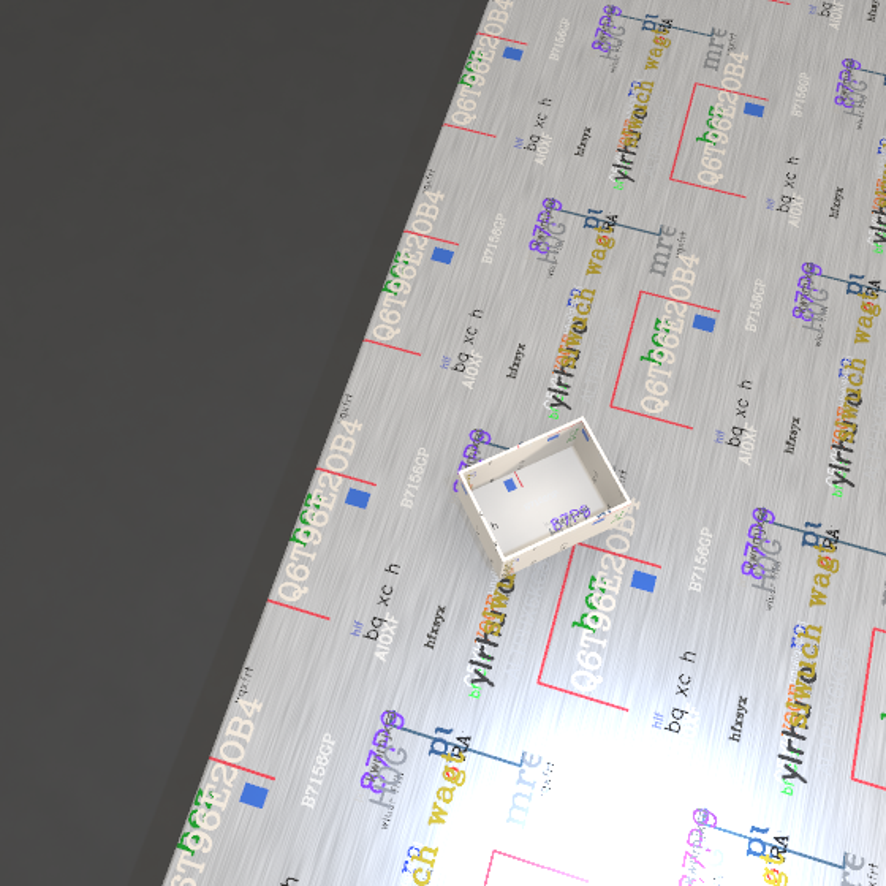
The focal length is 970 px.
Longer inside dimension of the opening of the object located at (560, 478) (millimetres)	86
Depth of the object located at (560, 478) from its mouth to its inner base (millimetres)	47
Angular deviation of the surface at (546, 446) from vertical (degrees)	0
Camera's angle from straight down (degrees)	21
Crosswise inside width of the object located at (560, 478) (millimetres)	61
